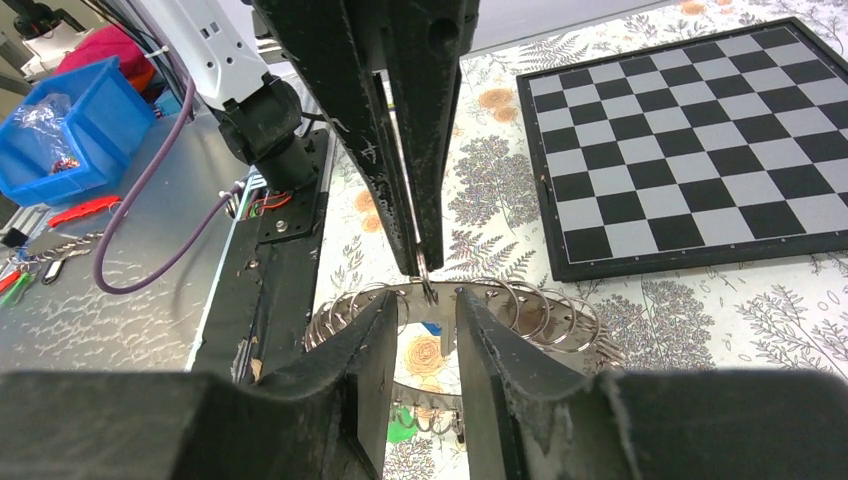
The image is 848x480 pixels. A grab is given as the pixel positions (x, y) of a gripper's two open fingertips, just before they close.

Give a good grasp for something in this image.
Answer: [[399, 387], [465, 418]]

